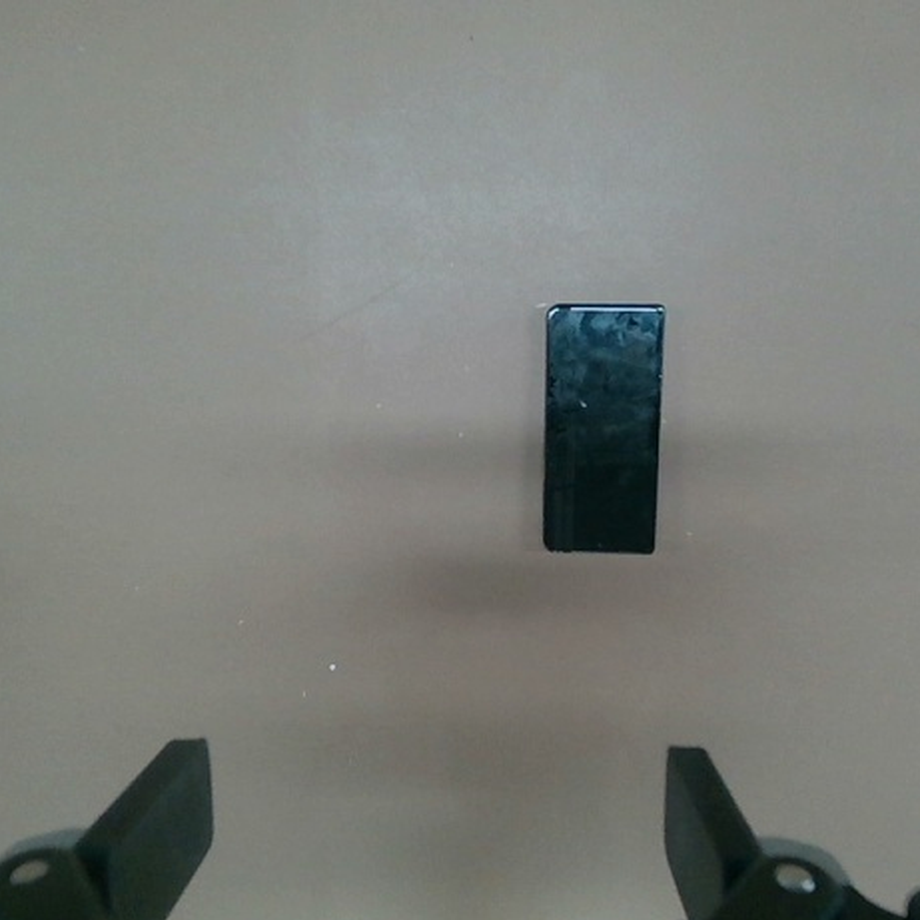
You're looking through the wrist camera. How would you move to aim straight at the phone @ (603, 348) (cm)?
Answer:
right: 8.0; up: 10.5
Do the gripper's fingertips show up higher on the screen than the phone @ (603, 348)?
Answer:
no
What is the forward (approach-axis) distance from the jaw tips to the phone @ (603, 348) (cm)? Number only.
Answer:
32.5
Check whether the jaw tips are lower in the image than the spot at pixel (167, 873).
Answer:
no
